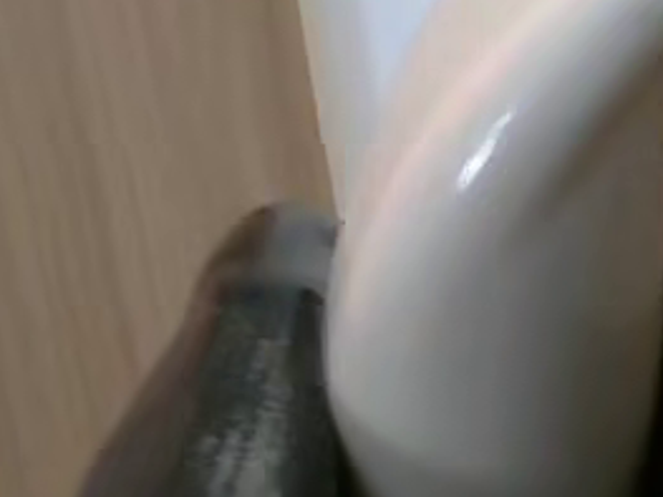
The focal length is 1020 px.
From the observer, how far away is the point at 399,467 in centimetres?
6.0

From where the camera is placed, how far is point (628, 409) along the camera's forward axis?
60 millimetres

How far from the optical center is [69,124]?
864 millimetres

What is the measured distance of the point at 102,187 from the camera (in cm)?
88.1

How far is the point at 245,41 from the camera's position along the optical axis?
96.7cm

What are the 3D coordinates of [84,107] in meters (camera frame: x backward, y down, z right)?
(-0.873, -0.121, -0.210)

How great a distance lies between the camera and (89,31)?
2.870 ft

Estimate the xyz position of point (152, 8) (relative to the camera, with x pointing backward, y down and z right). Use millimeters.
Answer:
(-910, -214, -158)

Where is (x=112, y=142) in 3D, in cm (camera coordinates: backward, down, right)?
(-88.6, -9.3, -18.9)

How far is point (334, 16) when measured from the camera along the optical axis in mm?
940

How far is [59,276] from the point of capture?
33.81 inches

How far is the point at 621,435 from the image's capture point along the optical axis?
0.060 m
